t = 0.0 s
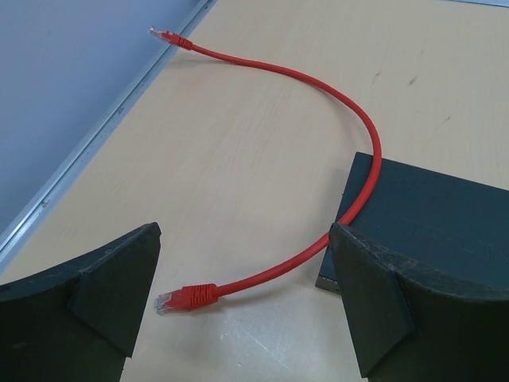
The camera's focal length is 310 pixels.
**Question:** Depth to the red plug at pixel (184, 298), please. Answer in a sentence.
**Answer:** Its depth is about 7.7 in.

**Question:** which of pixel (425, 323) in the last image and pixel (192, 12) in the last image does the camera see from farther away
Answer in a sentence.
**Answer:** It's pixel (192, 12) in the last image.

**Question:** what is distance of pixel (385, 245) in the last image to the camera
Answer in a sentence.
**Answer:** I'd estimate 7.4 in.

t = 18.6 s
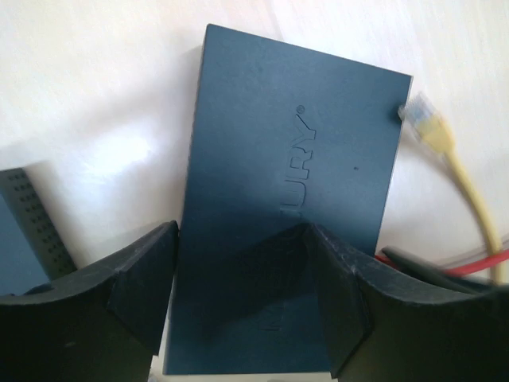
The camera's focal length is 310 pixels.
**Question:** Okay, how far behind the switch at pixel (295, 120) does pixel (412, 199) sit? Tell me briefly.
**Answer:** Estimated 2.1 in.

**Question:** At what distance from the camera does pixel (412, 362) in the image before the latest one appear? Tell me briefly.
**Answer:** Roughly 2.9 in from the viewpoint.

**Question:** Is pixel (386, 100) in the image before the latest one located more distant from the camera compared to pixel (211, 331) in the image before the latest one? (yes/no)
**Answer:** yes

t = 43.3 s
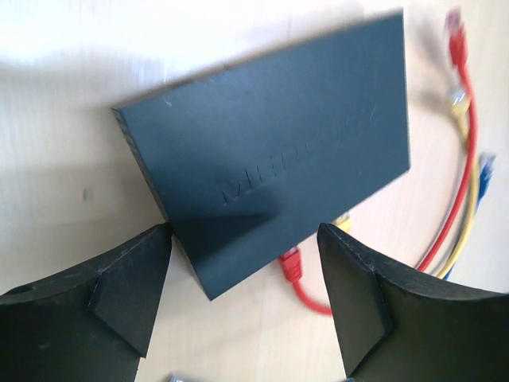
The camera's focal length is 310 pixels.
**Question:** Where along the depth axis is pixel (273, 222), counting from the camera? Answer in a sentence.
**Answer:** The camera is 6.2 in from pixel (273, 222).

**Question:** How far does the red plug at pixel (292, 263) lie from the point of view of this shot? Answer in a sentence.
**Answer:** Its depth is about 8.0 in.

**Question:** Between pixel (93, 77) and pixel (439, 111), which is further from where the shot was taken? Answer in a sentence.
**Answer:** It's pixel (439, 111).

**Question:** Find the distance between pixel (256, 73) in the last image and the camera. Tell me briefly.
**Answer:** 5.2 in or so.

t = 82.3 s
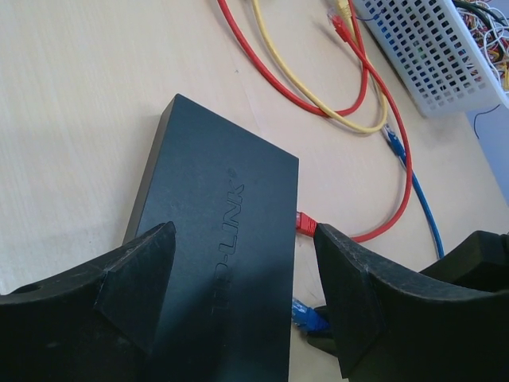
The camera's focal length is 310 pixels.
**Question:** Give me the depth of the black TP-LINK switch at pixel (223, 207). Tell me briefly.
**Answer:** Maybe 7.0 in.

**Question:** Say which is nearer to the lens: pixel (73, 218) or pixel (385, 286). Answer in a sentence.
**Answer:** Pixel (385, 286) is closest.

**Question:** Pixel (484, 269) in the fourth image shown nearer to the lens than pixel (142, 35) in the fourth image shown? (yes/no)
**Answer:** yes

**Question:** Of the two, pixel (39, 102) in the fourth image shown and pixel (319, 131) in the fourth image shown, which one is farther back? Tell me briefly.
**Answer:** Probably pixel (319, 131) in the fourth image shown.

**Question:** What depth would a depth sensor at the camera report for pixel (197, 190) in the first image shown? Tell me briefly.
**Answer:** Roughly 9.9 in from the viewpoint.

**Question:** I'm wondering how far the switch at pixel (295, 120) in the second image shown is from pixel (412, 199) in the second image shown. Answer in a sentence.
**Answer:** I get 3.9 in.

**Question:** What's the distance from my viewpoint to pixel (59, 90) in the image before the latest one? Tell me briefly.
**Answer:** Somewhere near 4.7 in.

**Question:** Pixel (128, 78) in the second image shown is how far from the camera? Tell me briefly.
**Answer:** Somewhere near 5.6 in.

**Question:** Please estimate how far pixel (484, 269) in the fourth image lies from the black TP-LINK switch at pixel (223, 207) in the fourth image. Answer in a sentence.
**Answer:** I'd say 5.2 in.

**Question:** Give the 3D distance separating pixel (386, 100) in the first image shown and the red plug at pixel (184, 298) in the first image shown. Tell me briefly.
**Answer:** Somewhere around 9.6 in.

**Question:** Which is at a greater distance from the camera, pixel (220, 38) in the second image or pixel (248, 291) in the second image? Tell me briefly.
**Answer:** Pixel (248, 291) in the second image, by depth.

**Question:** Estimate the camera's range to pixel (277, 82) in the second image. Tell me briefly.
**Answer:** Close to 4.9 in.

